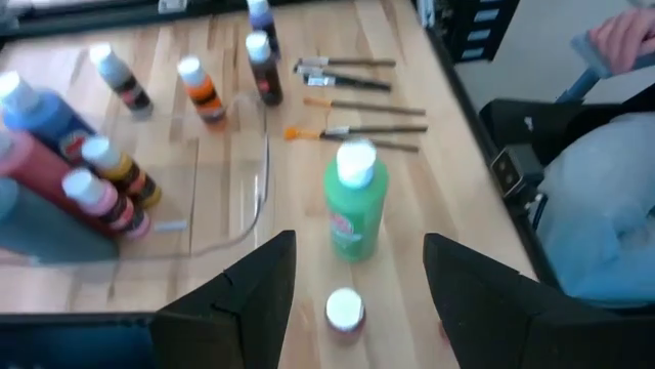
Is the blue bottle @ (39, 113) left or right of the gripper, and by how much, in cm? 27.2 cm left
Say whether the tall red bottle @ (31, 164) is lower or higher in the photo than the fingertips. higher
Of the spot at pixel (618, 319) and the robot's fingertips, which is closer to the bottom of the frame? the spot at pixel (618, 319)
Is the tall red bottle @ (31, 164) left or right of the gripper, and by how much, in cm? 26.5 cm left
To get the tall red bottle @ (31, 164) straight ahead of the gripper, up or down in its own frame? down
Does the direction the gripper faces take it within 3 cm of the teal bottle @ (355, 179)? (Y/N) Y
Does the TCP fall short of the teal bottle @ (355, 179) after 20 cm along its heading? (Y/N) N
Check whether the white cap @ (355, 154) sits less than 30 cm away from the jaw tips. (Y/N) Y
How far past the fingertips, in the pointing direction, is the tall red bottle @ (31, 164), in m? 0.171 m
